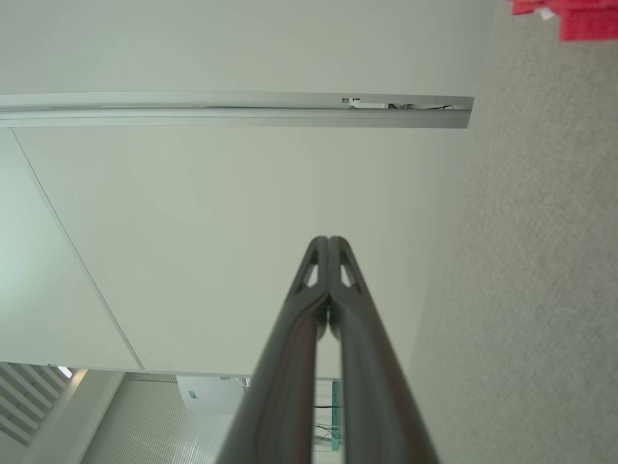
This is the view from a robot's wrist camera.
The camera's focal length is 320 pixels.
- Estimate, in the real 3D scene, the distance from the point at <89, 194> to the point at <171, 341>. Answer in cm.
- Approximately 59.7 centimeters.
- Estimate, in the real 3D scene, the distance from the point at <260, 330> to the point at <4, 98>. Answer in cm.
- Approximately 89.3 centimeters.
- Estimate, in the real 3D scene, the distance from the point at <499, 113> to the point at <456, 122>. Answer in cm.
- Approximately 42.0 centimeters.
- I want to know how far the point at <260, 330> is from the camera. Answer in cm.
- Approximately 108.9 centimeters.
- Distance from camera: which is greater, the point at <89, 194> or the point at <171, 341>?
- The point at <171, 341>.
